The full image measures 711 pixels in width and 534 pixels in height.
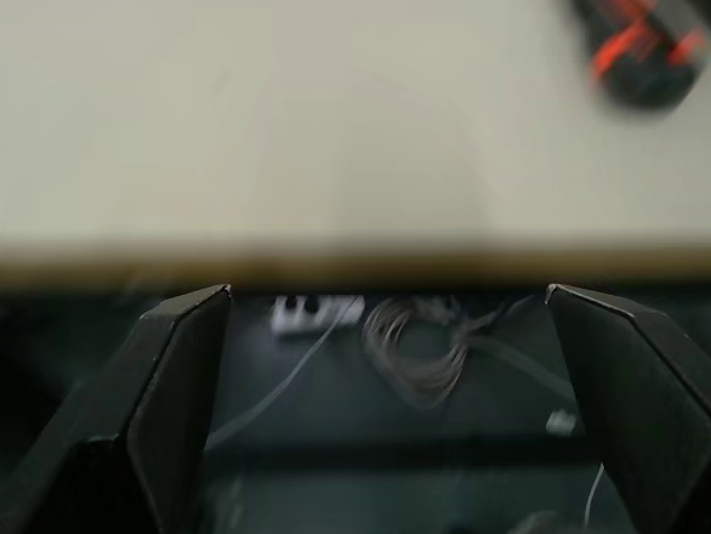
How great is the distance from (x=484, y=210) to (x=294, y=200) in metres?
0.06

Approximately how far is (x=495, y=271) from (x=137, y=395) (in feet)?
0.44

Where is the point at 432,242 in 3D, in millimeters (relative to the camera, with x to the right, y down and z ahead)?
(25, -8, 160)

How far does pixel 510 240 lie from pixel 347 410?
0.73 m

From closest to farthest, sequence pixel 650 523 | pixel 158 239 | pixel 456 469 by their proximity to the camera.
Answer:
pixel 650 523
pixel 158 239
pixel 456 469

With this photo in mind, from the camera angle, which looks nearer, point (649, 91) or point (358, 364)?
point (649, 91)

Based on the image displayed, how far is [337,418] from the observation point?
835mm

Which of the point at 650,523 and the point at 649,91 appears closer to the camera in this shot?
the point at 650,523

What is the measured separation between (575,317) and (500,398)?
811mm

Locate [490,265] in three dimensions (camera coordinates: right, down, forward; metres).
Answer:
(0.047, -0.001, 0.168)

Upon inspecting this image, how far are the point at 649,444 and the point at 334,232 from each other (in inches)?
4.22

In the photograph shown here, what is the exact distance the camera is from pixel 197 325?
8.3cm

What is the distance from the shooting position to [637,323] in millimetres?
77

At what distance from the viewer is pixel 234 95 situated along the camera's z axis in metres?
0.20

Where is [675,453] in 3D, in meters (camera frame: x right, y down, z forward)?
(0.045, 0.026, 0.066)

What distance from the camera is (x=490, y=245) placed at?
0.16m

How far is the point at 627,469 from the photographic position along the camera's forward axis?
0.252ft

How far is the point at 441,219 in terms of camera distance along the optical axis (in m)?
0.16

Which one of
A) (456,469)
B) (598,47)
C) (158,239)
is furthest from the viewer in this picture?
(456,469)

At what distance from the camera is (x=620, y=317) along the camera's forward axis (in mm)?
80

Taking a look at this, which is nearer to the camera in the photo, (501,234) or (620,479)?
(620,479)

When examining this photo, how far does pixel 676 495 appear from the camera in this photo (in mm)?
65

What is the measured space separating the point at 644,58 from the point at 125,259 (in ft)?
0.68
